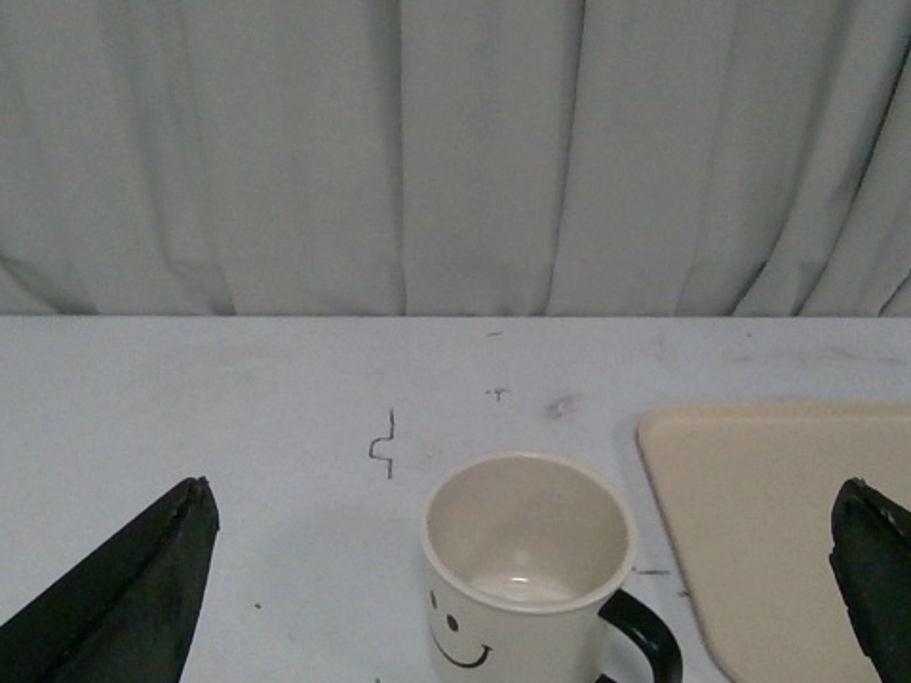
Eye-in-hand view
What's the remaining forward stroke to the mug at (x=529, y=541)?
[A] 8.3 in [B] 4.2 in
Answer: [A] 8.3 in
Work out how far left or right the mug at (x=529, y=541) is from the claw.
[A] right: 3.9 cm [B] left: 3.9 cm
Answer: [A] right: 3.9 cm
